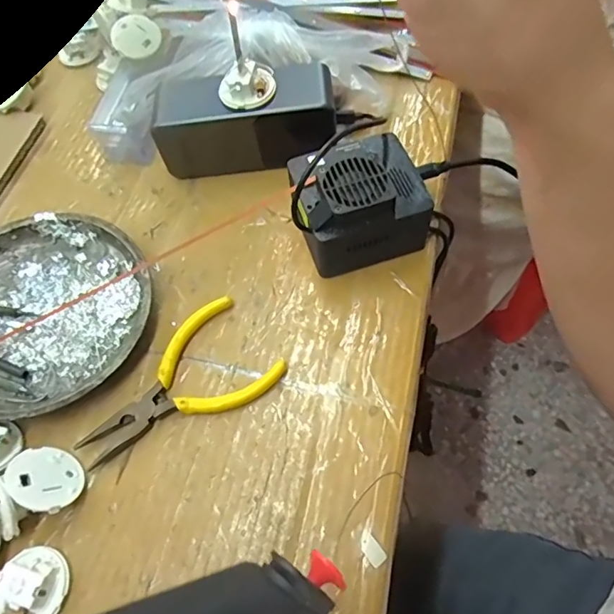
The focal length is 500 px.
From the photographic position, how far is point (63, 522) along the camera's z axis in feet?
0.899

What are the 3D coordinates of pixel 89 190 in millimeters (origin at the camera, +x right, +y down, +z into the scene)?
(-170, -91, 389)

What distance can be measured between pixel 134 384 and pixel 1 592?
0.393ft

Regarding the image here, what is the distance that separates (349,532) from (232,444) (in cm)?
8.0

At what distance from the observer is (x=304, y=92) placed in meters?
0.378

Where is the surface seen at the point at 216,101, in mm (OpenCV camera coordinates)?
(-62, -142, 346)

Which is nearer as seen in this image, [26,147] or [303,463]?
[303,463]

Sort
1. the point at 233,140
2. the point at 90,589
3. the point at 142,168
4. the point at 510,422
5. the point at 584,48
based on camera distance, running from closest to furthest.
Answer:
the point at 584,48, the point at 90,589, the point at 233,140, the point at 142,168, the point at 510,422

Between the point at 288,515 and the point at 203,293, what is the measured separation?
0.152 meters

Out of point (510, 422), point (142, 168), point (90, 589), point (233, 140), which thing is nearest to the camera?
point (90, 589)

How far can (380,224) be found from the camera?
30.5 centimetres

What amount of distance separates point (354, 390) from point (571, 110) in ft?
0.585

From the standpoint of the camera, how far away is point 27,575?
0.818ft

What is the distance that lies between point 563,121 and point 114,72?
1.264 ft

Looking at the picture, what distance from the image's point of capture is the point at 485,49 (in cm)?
17.8

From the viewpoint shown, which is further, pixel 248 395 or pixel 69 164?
pixel 69 164

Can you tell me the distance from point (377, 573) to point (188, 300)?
19.9 cm

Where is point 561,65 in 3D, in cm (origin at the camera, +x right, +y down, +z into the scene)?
(9.4, -8.9, 18.4)

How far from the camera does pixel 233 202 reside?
37.3cm

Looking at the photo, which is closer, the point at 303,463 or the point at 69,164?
the point at 303,463

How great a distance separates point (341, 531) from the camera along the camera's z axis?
262 mm

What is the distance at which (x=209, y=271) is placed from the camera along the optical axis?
346 millimetres

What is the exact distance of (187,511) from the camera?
0.272m
